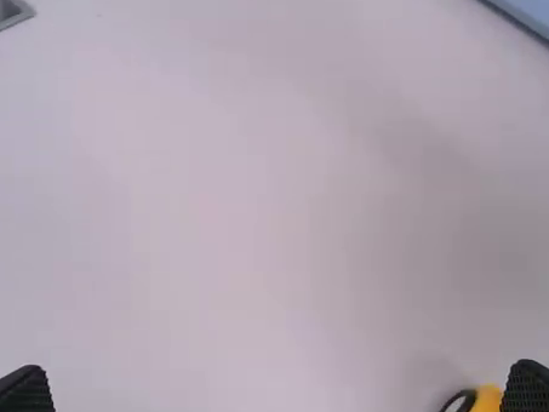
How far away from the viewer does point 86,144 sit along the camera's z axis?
0.963 ft

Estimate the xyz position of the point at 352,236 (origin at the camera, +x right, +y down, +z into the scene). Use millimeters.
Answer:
(48, 19, 293)

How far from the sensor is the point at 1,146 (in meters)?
0.283

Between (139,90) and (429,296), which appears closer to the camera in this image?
(429,296)

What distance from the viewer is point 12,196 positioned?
26.8cm

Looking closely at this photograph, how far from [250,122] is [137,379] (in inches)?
6.98

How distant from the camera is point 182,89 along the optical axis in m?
0.328

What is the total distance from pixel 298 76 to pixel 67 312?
0.225 meters

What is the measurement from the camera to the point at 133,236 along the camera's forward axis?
0.881ft

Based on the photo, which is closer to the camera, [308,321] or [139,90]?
[308,321]

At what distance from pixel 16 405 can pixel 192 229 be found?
196 millimetres

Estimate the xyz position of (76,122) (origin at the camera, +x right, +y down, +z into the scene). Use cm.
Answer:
(-12.5, -5.2, 30.0)

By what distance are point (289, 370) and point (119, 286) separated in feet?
0.330

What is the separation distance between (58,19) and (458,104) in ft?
0.999

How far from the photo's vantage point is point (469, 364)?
10.41 inches

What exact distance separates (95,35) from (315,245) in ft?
0.714

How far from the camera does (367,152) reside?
32.8 centimetres

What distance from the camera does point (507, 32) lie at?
1.397 ft

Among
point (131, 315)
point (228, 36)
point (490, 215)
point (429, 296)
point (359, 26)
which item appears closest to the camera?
point (131, 315)

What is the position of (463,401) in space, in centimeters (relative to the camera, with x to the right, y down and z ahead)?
(9.7, 10.0, 23.7)

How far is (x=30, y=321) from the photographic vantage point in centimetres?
23.6

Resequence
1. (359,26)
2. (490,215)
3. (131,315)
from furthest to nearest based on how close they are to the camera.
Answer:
(359,26), (490,215), (131,315)

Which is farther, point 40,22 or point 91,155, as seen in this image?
point 40,22
